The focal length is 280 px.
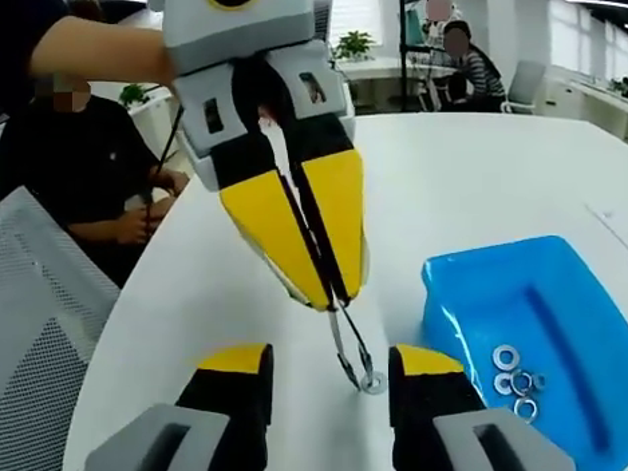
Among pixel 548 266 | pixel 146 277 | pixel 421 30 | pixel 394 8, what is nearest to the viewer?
pixel 548 266

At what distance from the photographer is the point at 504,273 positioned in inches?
6.33

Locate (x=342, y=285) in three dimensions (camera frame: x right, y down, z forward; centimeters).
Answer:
(0.8, 1.5, 8.1)

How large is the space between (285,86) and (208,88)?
37mm

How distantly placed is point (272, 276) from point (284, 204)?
159mm

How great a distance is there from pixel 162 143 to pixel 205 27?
10.907 ft

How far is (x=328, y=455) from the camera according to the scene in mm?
119

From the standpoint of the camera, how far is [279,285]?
22.8cm

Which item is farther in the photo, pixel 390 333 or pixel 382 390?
pixel 390 333

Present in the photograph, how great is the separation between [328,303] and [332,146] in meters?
0.054

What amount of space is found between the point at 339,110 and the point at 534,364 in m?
0.192

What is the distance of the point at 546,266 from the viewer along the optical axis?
154mm

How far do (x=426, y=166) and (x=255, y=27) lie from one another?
0.321 m

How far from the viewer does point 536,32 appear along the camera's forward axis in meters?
2.086

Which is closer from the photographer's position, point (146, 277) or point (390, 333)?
point (390, 333)

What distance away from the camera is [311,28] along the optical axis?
117mm

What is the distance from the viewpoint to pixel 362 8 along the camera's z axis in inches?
116.32

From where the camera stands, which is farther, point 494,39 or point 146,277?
point 494,39

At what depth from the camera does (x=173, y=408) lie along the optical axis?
61mm

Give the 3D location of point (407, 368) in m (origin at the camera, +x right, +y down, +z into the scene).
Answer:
(0.032, 0.047, 0.087)

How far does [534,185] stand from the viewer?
0.969 ft

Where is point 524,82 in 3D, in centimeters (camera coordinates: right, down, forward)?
(147.6, -107.3, 136.5)

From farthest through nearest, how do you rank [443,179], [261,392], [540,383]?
[443,179] → [540,383] → [261,392]
